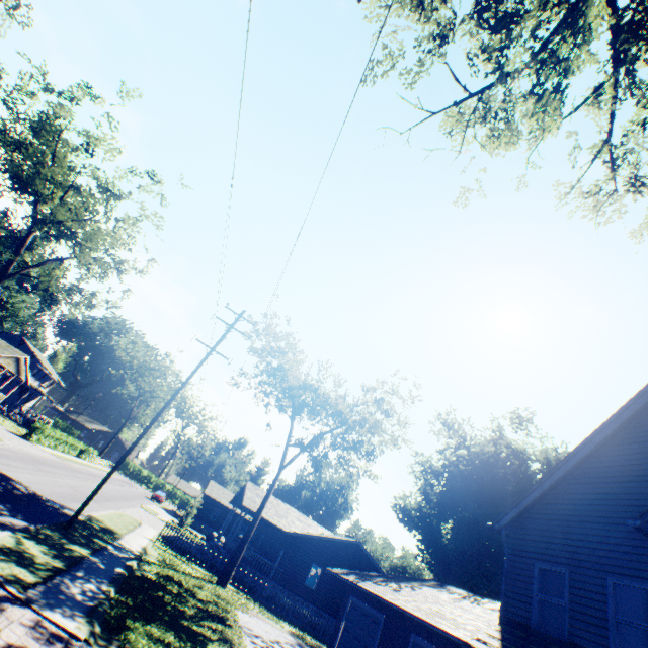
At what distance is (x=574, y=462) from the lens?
997cm

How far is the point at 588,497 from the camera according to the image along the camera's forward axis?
944 centimetres

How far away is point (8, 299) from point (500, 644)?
84.3 m

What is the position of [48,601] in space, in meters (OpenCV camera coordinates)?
(-5.94, 5.99, 6.98)

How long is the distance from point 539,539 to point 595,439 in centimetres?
351

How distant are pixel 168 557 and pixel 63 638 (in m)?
14.9

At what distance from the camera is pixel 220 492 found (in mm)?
53469

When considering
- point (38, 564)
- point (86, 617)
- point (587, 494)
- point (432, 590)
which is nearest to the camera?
point (86, 617)

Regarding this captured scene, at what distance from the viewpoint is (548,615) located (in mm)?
10008

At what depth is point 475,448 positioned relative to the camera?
127ft

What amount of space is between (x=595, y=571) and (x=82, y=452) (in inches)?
2331

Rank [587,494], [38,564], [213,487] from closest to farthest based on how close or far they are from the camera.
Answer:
[38,564], [587,494], [213,487]

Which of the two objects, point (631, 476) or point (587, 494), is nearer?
point (631, 476)

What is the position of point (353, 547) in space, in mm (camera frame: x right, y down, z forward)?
(2669, 19951, 28953)

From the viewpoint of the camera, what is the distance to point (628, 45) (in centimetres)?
602

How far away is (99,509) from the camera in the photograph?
2041 centimetres

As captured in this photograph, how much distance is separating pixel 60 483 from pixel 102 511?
356 cm

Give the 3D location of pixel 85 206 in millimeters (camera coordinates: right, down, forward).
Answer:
(-18973, -9386, 25781)

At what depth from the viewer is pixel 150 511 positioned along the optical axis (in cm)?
3388

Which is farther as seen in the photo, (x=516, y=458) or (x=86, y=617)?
(x=516, y=458)

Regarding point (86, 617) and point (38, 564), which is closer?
point (86, 617)

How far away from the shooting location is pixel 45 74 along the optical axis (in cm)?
2172

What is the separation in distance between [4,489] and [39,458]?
16769mm
